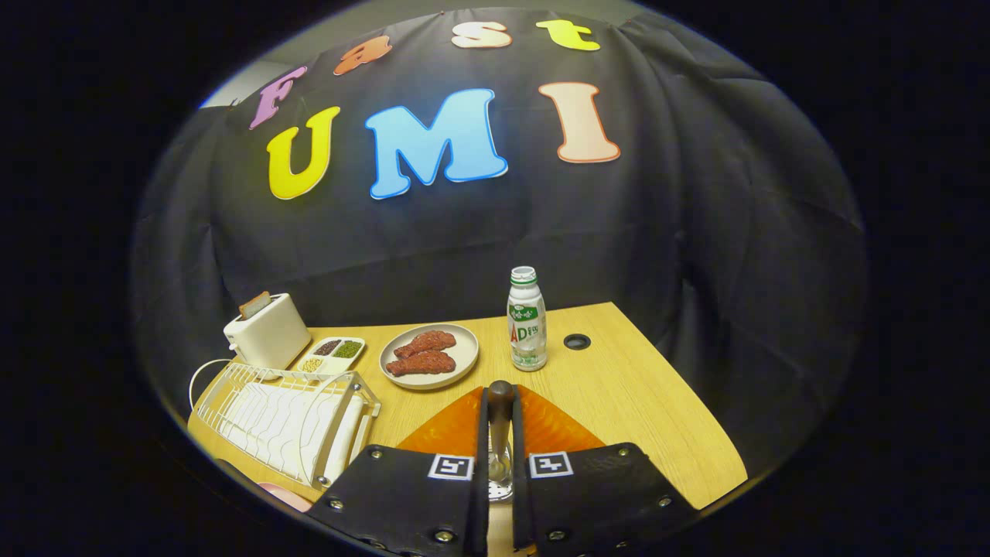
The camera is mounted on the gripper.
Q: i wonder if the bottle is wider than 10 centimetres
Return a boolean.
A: False
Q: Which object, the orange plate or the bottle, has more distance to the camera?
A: bottle
